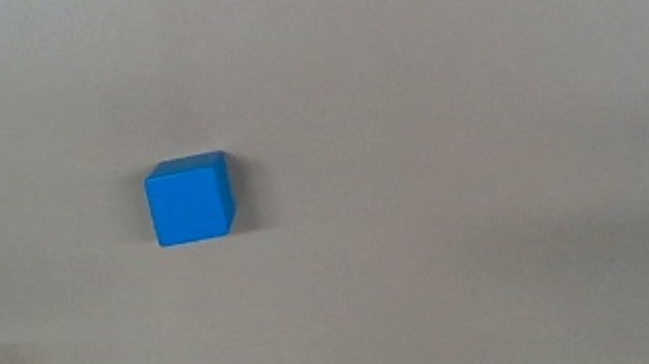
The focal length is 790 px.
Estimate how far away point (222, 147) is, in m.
0.57
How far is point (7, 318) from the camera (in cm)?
60.7
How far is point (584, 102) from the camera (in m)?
0.55
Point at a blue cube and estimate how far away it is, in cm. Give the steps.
Position in the image: (190, 196)
Edges: (149, 208), (230, 191)
Size in the image = √((230 − 149)² + (208 − 191)²) = 83 px
Real size ≈ 5.6 cm
Distance = focal length × real size ÷ size in the image = 790 × 5.6 ÷ 83 = 53.3 cm
